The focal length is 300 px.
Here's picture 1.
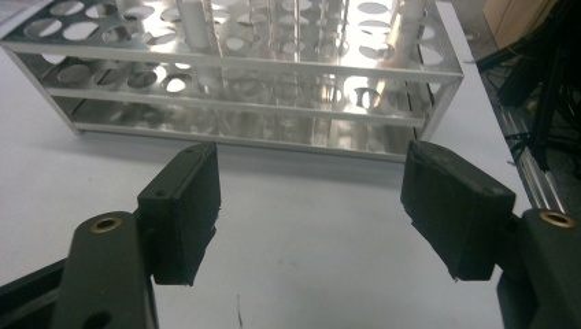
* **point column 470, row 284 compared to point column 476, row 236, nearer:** point column 476, row 236
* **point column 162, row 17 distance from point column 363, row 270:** 184 millimeters
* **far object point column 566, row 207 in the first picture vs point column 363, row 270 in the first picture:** point column 566, row 207 in the first picture
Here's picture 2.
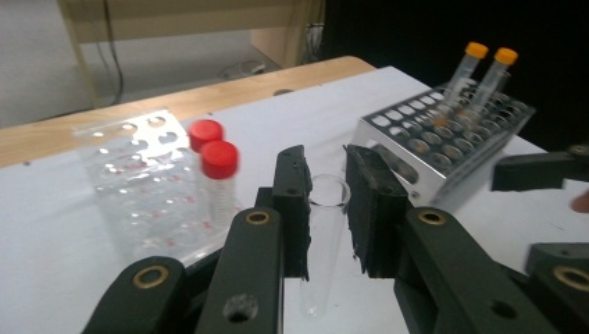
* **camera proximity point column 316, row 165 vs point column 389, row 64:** point column 316, row 165
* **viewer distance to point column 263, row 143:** 375 millimeters
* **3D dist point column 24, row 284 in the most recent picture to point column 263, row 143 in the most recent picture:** 251 millimeters
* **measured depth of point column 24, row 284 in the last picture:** 217 millimeters
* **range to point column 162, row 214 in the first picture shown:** 70 millimeters
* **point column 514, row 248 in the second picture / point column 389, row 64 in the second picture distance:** 1127 millimeters
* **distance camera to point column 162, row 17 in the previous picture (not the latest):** 174 millimeters
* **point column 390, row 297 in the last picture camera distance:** 250 millimeters
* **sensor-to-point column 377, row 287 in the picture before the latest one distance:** 151 millimeters
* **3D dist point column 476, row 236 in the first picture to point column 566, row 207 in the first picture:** 1258 millimeters
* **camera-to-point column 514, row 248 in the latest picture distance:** 307 millimeters
